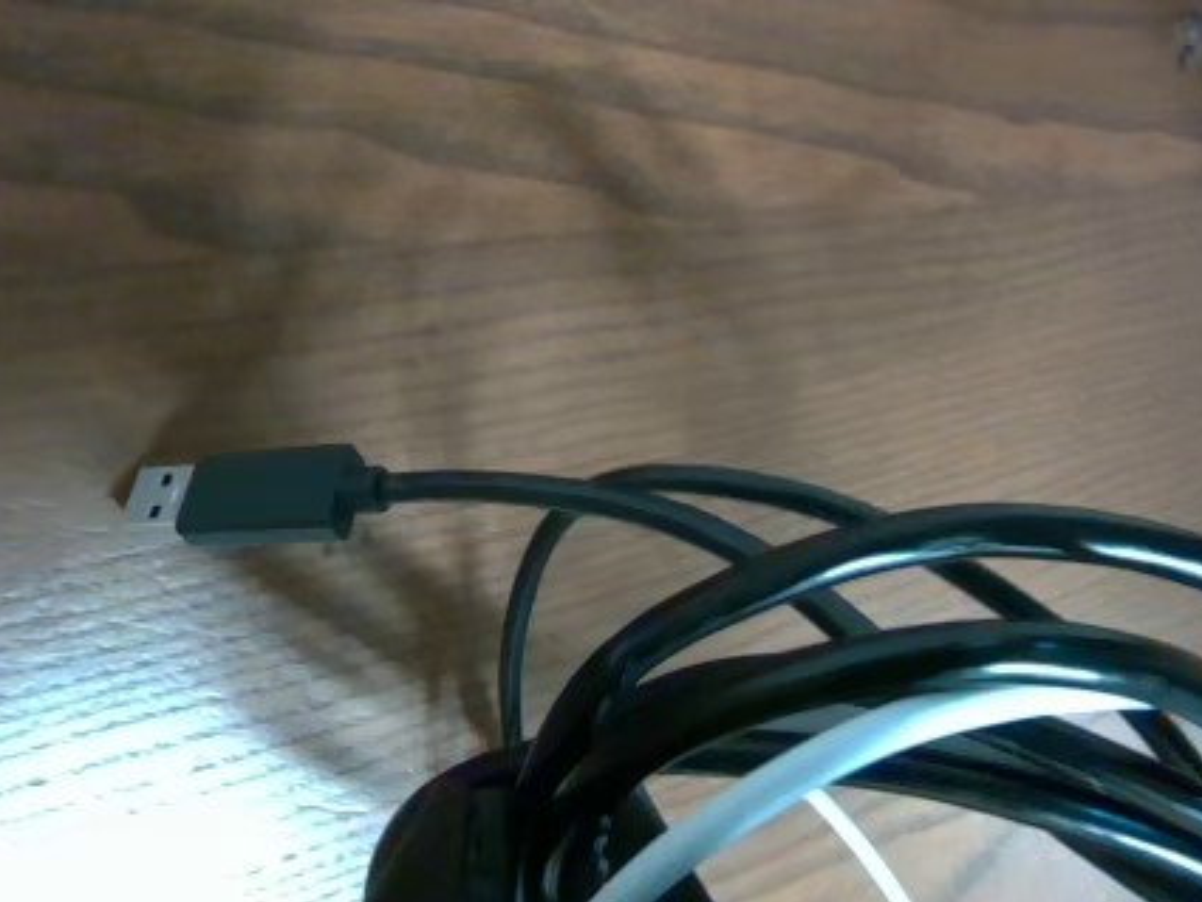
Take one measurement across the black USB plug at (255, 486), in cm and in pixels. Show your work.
True span ≈ 1.5 cm
Edges: (253, 453), (259, 543)
Apparent span = √((259 − 253)² + (543 − 453)²) = 90 px
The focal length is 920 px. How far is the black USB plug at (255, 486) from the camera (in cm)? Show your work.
Distance = focal length × true span / apparent span = 920 × 1.5 / 90 = 15.3 cm
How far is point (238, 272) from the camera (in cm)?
16.0
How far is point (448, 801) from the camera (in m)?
0.087
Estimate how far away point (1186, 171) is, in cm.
29.9
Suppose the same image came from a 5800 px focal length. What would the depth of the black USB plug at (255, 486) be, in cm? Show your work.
Distance = focal length × true span / apparent span = 5800 × 1.5 / 90 = 96.7 cm
